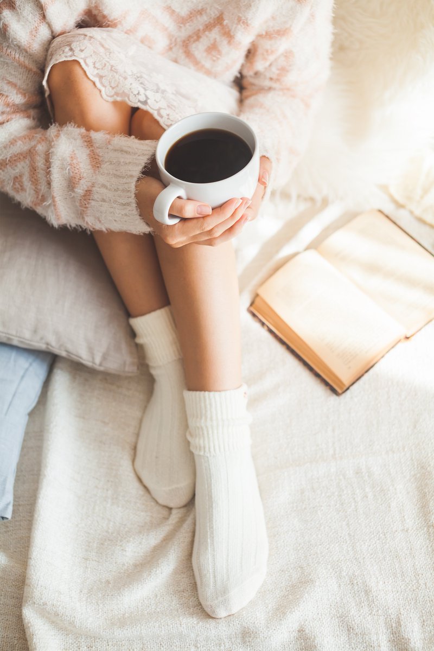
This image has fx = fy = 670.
A gripper closing on the white ribbed sock at (224, 502) needs an opening of about 0.079 metres.
The longest measurement of the black coffee in mug at (207, 155) is around 0.086 metres.
The white mug at (204, 189) measures 0.101 metres across.
The distance from the camera to the white mug at (204, 189) is 0.619 metres.
Checking the white ribbed sock at (224, 502) against the black coffee in mug at (207, 155), the one with less depth is the black coffee in mug.
